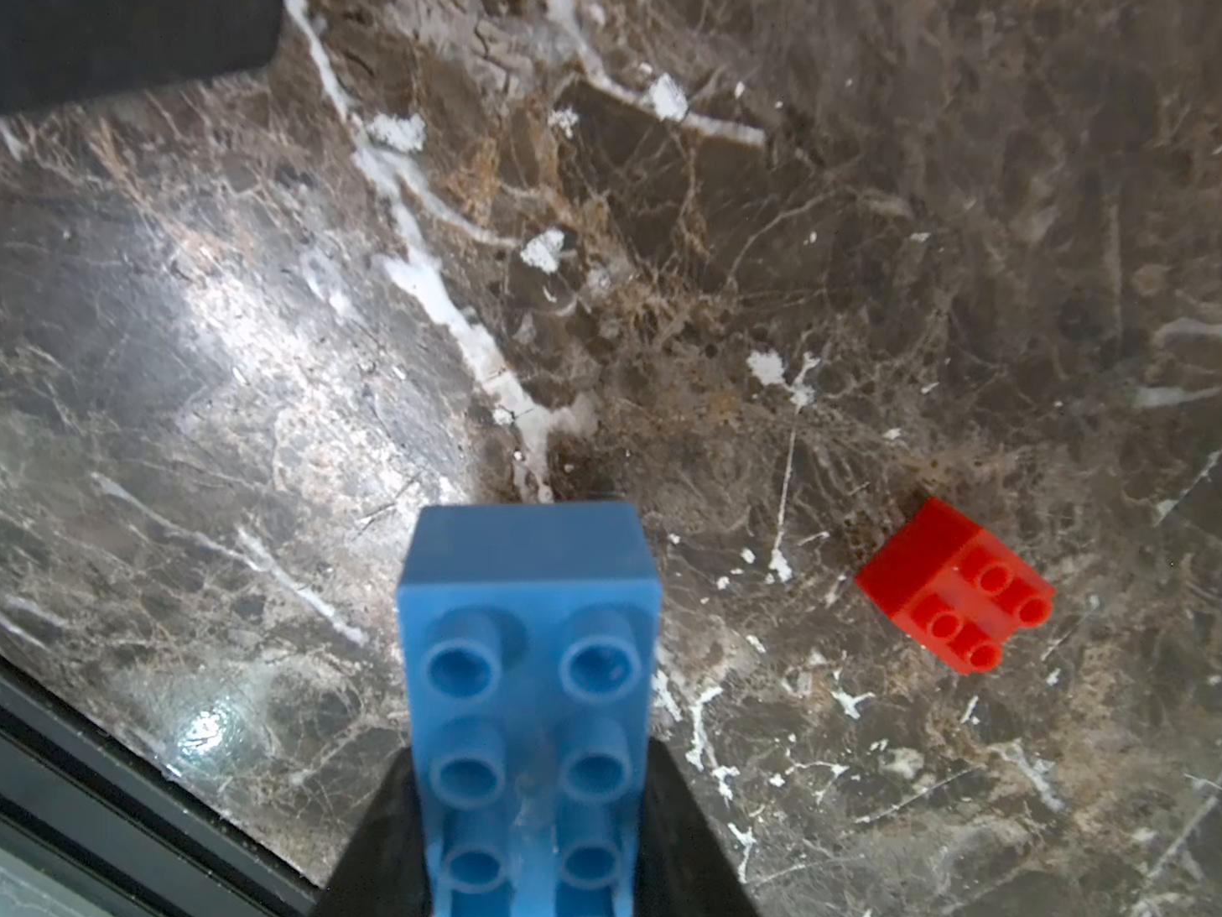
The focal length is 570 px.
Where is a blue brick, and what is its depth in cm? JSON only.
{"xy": [527, 594], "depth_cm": 6.8}
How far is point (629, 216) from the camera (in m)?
0.131
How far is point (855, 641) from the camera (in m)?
0.176
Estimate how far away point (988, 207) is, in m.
0.134
